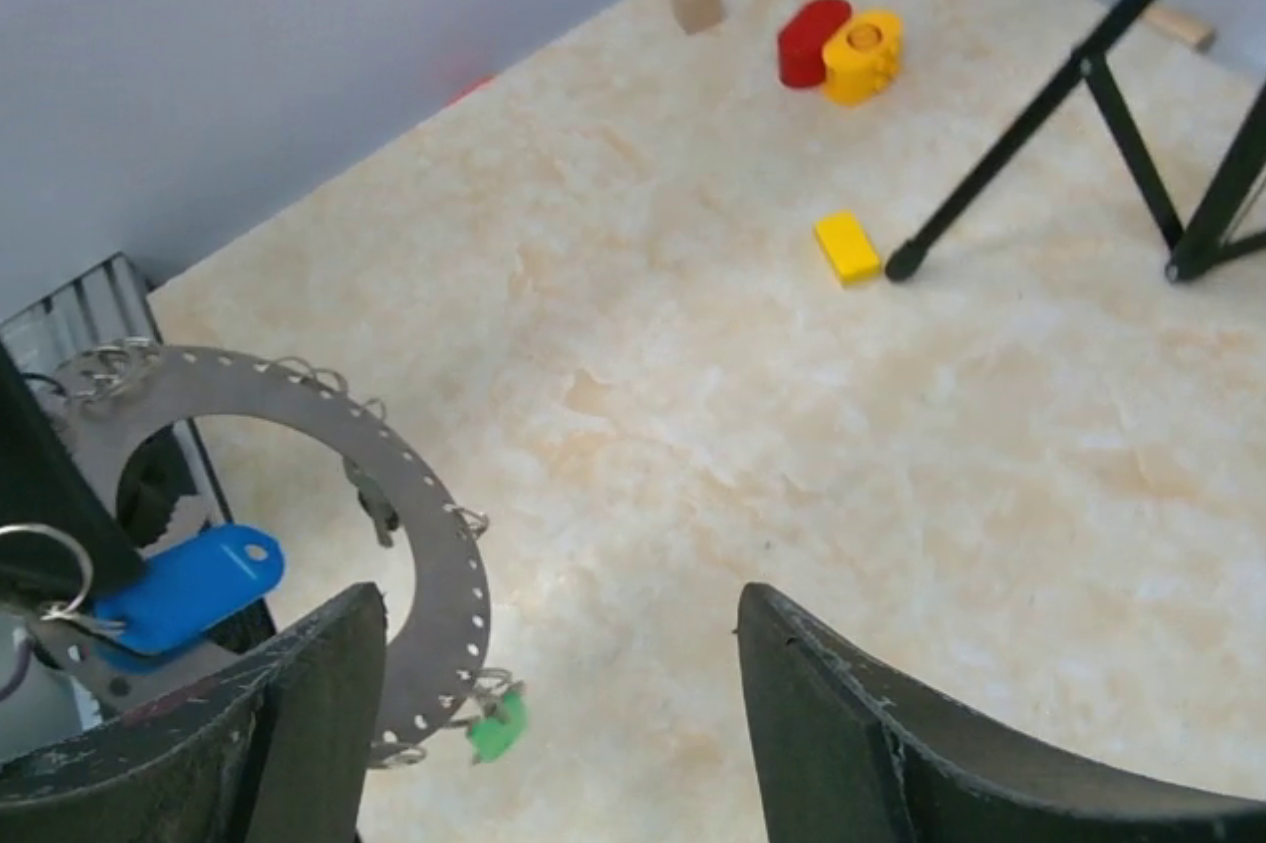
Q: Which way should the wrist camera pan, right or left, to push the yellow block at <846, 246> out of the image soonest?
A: left
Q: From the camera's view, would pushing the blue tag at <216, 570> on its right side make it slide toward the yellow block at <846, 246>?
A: no
